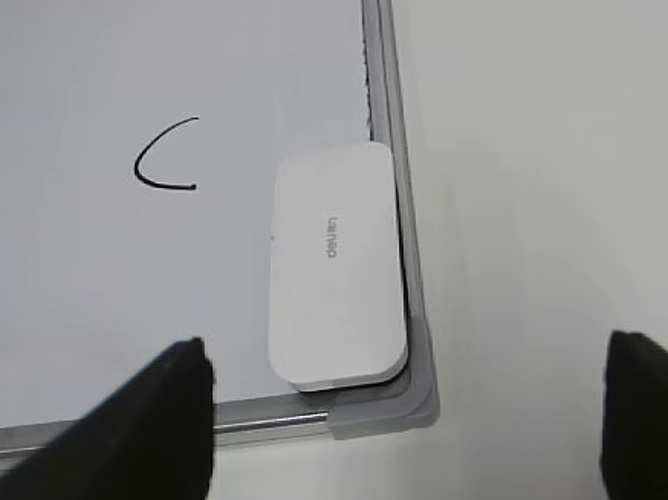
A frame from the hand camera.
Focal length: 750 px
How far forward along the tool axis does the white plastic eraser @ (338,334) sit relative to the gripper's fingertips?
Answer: 177 mm
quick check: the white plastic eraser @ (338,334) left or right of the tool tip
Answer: left
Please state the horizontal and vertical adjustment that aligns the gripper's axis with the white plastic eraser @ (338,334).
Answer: left: 26 mm, down: 102 mm
